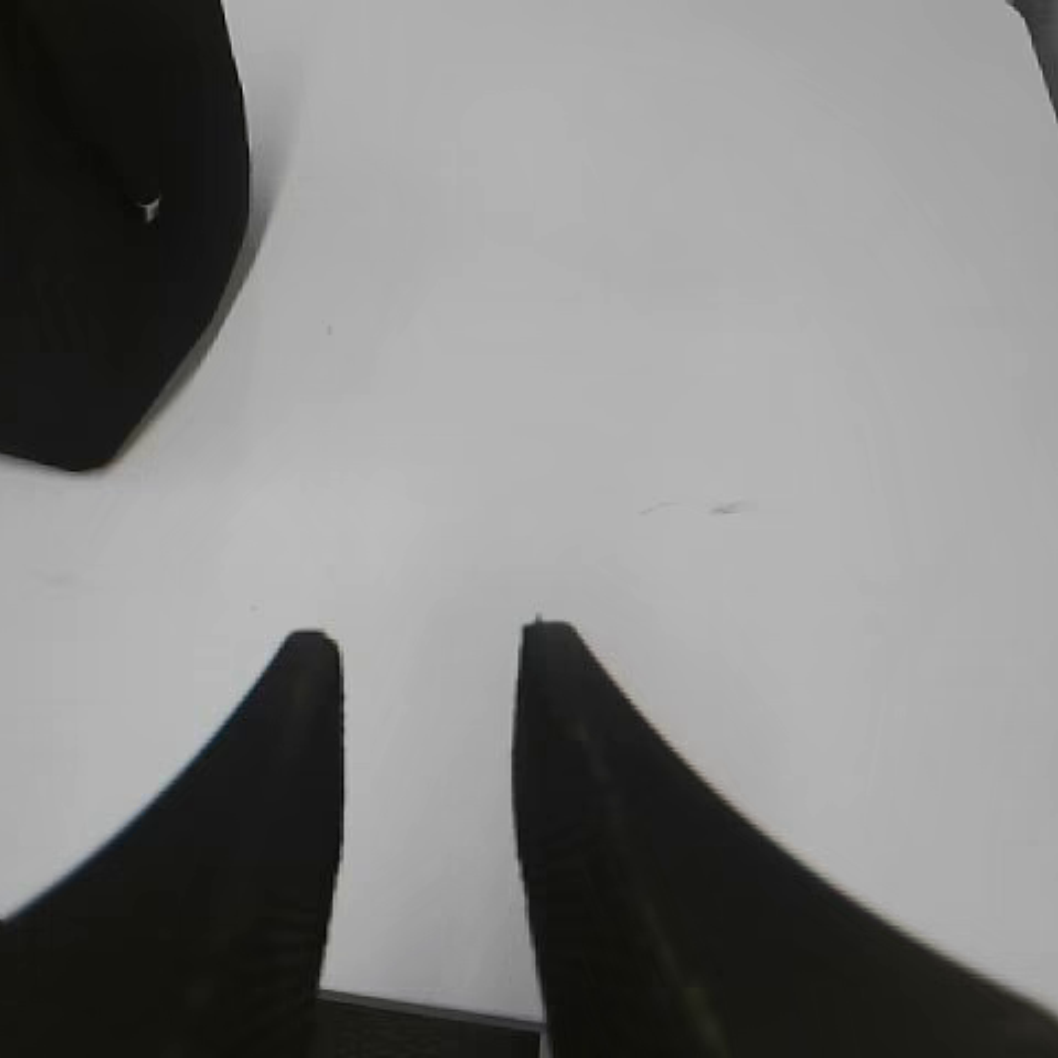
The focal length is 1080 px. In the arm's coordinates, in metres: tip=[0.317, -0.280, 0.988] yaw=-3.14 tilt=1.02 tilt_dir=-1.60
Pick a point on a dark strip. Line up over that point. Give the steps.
Dark strip: at (422, 1021)
Spot straight below the gripper: (382, 1029)
Offset right in the image ≈ 0.011 m
Offset up in the image ≈ 0.002 m
Image right, in the arm's axes = (cos(yaw), sin(yaw)) = (cos(-3.14), sin(-3.14)) = (-1.000, -0.002)
Image up, in the arm's axes = (-sin(yaw), cos(yaw)) = (0.002, -1.000)
Move = offset right · image right + offset up · image up = 0.011 · (-1.000, -0.002) + 0.002 · (0.002, -1.000) = (-0.011, -0.002) m
Target = tip + move = (0.317, -0.280) + (-0.011, -0.002) = (0.306, -0.282) m
Length of the move = √((-0.011)² + (-0.002)²) = 0.011 m
Lined up before moving (within 0.02 m)? 0.011 < 0.02, so yes
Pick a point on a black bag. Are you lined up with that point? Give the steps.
Black bag: at (25, 221)
Spot straight below the gripper: (382, 1029)
Offset right in the image ≈ -0.117 m
Offset up in the image ≈ 0.211 m
Image right, in the arm's axes = (cos(yaw), sin(yaw)) = (cos(-3.14), sin(-3.14)) = (-1.000, -0.002)
Image up, in the arm's axes = (-sin(yaw), cos(yaw)) = (0.002, -1.000)
Move = offset right · image right + offset up · image up = -0.117 · (-1.000, -0.002) + 0.211 · (0.002, -1.000) = (0.117, -0.211) m
Target = tip + move = (0.317, -0.280) + (0.117, -0.211) = (0.434, -0.491) m
Length of the move = √(0.117² + (-0.211)²) = 0.241 m
Lined up (within 0.02 m)? 0.241 ≥ 0.02, so no
